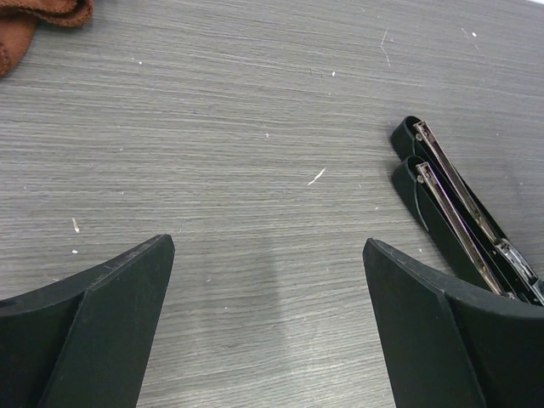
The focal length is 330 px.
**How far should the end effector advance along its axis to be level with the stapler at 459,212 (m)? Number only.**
0.106

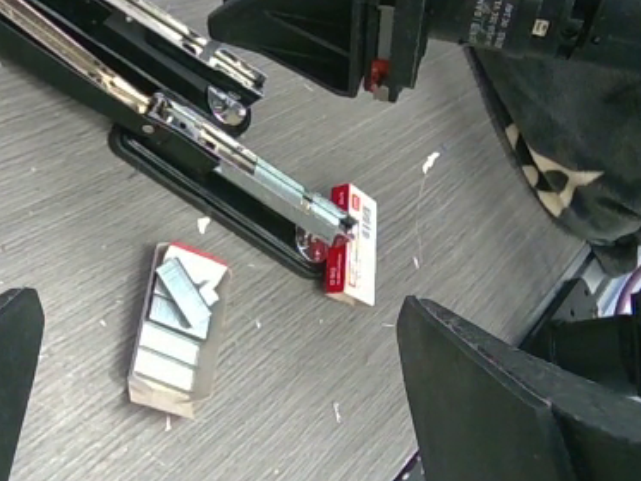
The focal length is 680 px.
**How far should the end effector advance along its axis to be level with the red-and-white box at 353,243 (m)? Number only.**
0.166

